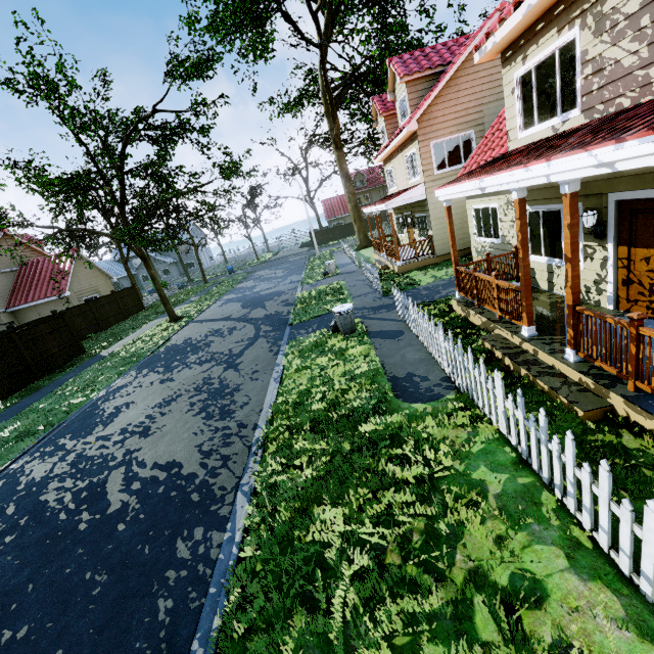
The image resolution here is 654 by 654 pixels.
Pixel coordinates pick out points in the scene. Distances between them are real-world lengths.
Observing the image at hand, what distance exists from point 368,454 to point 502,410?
2.05 m

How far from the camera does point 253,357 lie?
11188mm

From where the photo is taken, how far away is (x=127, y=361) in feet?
48.5

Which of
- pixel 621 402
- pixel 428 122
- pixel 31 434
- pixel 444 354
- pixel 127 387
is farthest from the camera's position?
pixel 428 122

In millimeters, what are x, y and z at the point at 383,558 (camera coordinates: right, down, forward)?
(623, 2544, 3594)

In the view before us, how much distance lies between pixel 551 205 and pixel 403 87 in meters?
11.1

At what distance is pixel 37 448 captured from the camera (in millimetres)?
8930

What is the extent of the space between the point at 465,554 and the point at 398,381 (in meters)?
3.81

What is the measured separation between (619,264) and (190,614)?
8.72 m

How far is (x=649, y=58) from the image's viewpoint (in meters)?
4.76

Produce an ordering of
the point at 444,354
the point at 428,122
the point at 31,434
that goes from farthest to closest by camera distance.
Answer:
the point at 428,122 > the point at 31,434 > the point at 444,354

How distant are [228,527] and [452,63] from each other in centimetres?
1791

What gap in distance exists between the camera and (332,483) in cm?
469

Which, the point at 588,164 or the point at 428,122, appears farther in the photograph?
the point at 428,122

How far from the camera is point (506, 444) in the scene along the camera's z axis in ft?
14.9

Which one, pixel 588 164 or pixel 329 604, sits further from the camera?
pixel 588 164

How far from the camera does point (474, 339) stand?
7.66 metres

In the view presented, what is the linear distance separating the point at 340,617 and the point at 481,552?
1.62 meters

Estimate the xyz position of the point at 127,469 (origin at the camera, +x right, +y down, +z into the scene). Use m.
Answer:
(-4.13, 2.95, 6.76)

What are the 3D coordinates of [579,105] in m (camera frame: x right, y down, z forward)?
(4.71, -4.12, 6.09)

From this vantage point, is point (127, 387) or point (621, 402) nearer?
point (621, 402)

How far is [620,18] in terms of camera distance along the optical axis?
5004 mm

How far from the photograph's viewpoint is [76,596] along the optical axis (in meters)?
4.30
